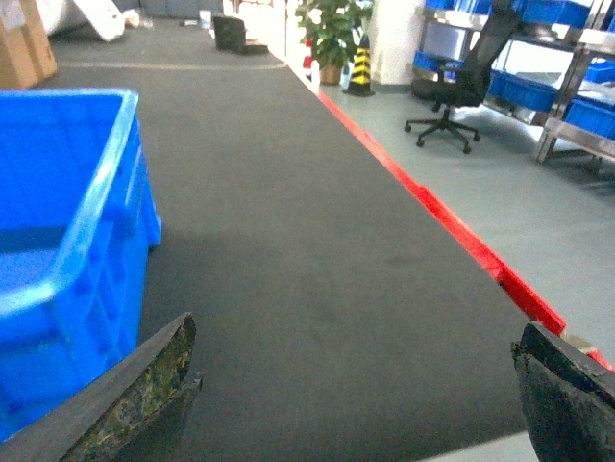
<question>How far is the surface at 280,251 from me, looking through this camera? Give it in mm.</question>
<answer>That's 498 millimeters.</answer>
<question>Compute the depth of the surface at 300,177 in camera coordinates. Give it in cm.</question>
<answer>Depth: 69 centimeters.</answer>
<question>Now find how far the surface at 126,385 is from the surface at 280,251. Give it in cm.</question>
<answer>~43 centimeters</answer>
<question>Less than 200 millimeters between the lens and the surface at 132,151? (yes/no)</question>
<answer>no</answer>
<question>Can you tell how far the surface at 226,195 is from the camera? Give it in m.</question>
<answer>Approximately 0.62 meters.</answer>
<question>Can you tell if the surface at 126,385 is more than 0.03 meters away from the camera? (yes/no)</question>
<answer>yes</answer>
